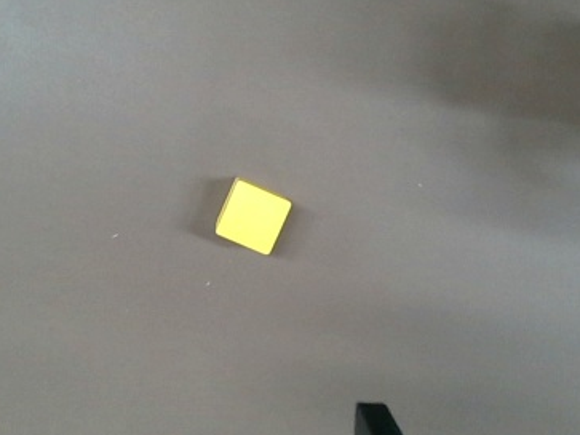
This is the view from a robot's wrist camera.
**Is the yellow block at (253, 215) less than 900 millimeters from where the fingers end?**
yes

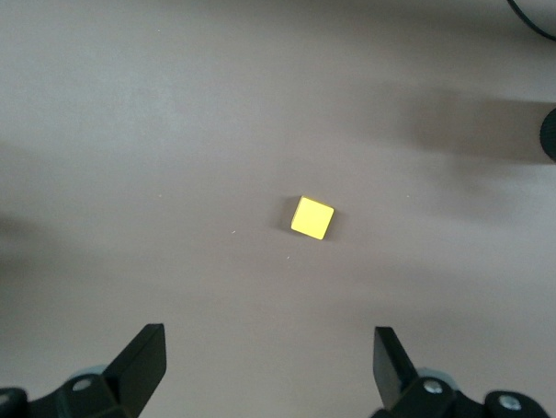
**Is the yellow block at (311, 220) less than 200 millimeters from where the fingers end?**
no

